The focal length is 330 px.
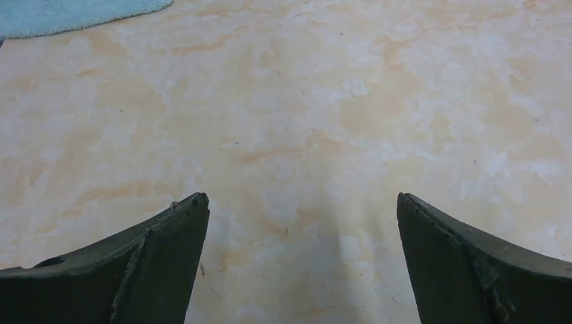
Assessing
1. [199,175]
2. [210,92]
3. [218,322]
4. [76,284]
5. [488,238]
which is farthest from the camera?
[210,92]

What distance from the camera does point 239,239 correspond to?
0.21 metres

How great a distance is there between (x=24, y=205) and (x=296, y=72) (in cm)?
22.3

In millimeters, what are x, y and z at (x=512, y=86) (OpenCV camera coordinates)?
(180, -60, 247)

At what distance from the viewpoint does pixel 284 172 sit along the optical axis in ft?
0.74

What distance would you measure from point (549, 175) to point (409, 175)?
0.09 meters

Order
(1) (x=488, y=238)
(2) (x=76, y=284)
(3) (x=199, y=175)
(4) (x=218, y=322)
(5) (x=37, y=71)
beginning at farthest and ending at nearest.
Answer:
(5) (x=37, y=71)
(3) (x=199, y=175)
(4) (x=218, y=322)
(1) (x=488, y=238)
(2) (x=76, y=284)

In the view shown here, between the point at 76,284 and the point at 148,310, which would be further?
the point at 148,310

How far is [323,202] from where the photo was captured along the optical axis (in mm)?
213

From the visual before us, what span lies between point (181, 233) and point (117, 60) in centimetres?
24.9

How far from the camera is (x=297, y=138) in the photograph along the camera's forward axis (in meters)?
0.24

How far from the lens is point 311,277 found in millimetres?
190

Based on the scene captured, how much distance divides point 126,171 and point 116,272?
0.590 feet

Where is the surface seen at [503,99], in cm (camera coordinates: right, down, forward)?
(16.8, -4.9, 24.2)

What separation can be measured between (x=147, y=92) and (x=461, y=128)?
25.3 cm

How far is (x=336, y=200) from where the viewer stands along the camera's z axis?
213mm

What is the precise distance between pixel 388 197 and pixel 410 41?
15.5 centimetres

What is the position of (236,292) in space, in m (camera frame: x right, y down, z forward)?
(-0.028, 0.076, 0.190)

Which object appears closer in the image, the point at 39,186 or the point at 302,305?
the point at 302,305

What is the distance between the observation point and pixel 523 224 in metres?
0.19

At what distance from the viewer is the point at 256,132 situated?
24.7 cm

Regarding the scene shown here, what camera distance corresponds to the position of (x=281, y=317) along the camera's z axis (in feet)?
0.59

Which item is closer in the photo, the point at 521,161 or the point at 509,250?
the point at 509,250
